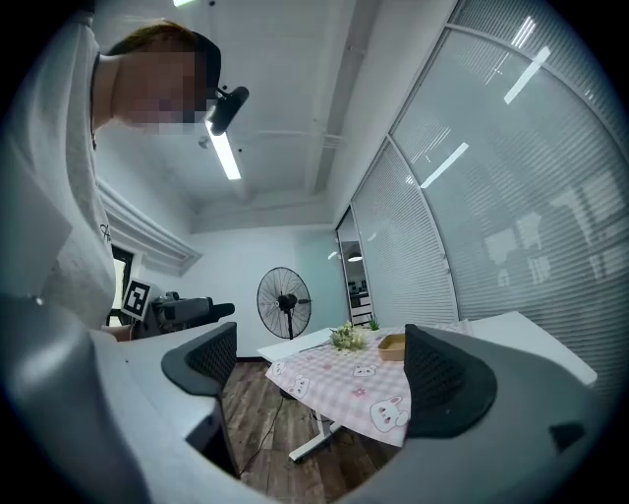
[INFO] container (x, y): (x=392, y=345)
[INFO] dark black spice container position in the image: not in this picture
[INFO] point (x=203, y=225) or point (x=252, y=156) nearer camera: point (x=252, y=156)
